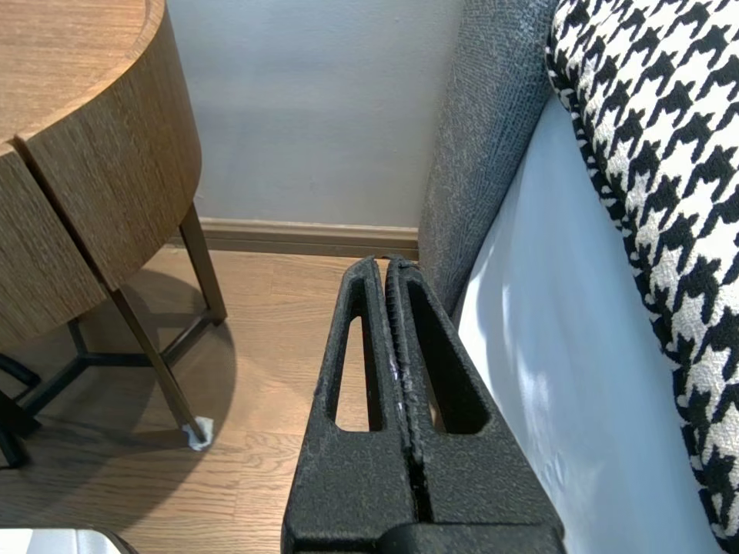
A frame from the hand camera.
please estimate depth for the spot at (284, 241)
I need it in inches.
about 37.2 inches
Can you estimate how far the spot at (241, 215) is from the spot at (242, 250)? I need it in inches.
about 5.0 inches
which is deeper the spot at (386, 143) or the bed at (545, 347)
the spot at (386, 143)
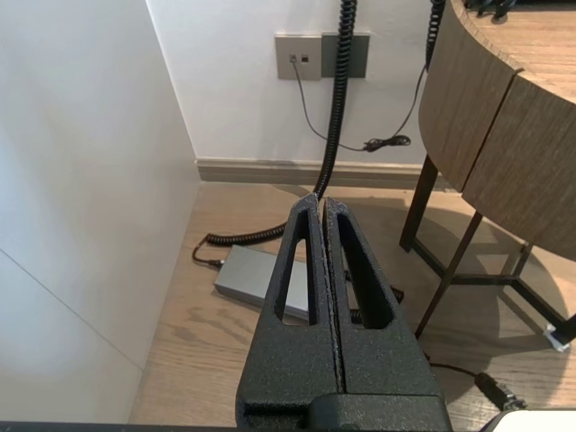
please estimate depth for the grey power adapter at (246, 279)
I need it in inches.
about 30.2 inches
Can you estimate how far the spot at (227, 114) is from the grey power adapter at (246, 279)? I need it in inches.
about 14.2 inches
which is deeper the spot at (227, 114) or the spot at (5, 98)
the spot at (227, 114)
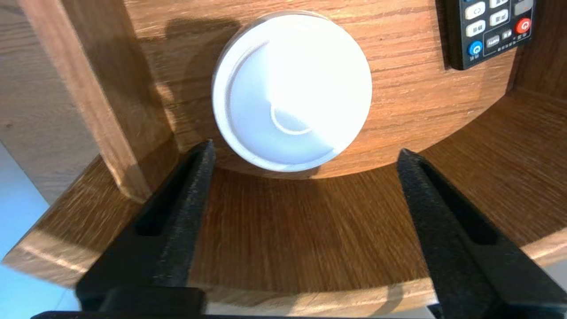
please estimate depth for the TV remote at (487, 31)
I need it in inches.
about 7.0 inches
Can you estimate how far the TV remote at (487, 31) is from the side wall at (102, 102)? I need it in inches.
about 8.7 inches
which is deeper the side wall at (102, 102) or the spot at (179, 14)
the spot at (179, 14)
